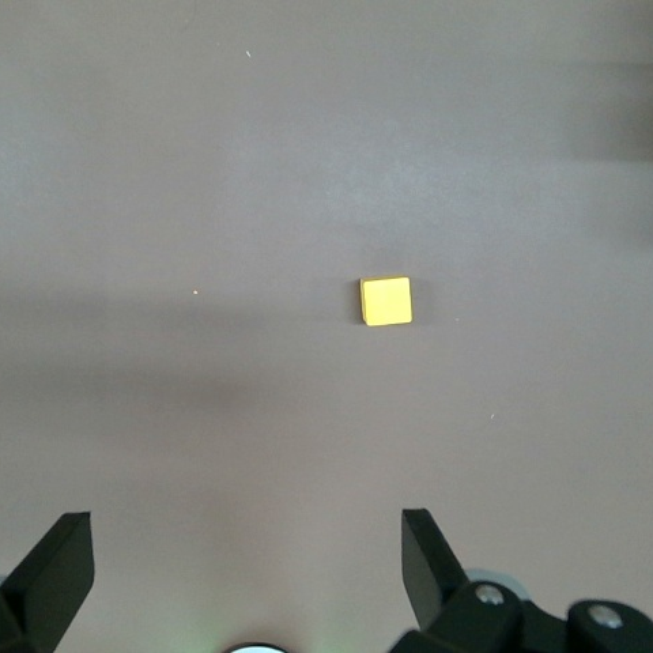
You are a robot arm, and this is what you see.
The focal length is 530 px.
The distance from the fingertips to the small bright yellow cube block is 435 mm.
